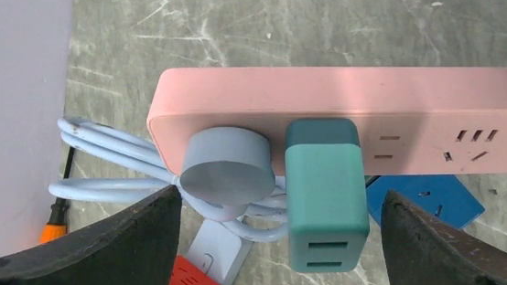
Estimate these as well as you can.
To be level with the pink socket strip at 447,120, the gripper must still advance 0.02 meters.
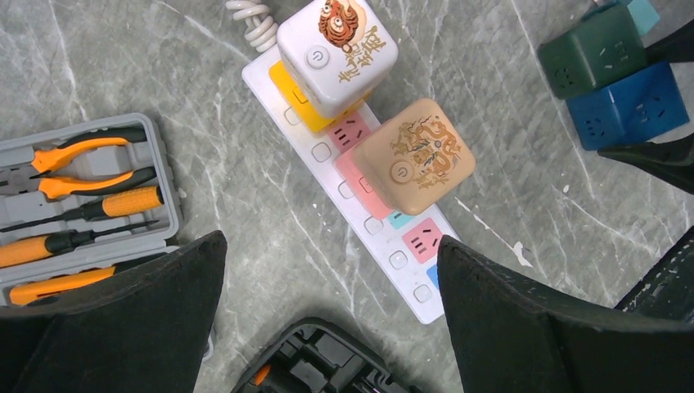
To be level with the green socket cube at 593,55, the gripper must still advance 0.21 meters.
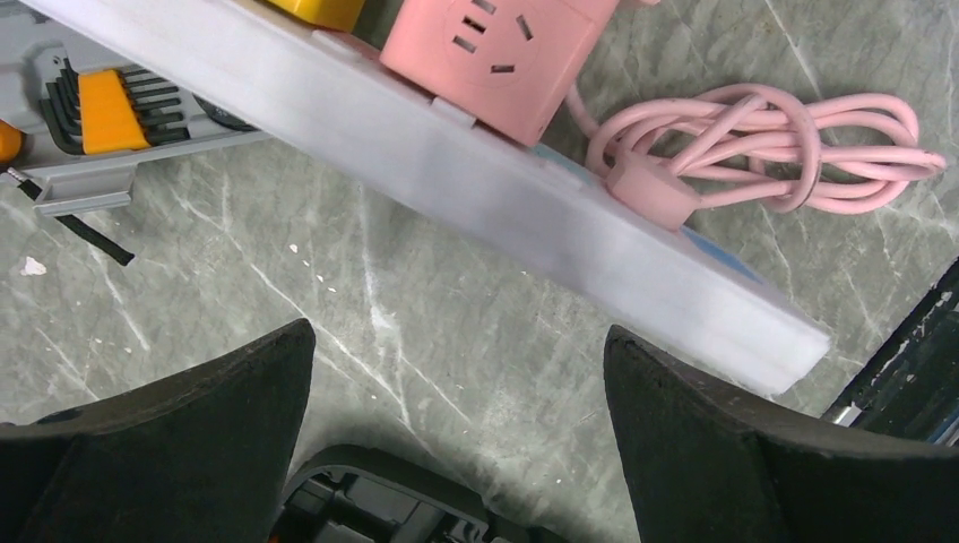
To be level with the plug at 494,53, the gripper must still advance 0.07 meters.
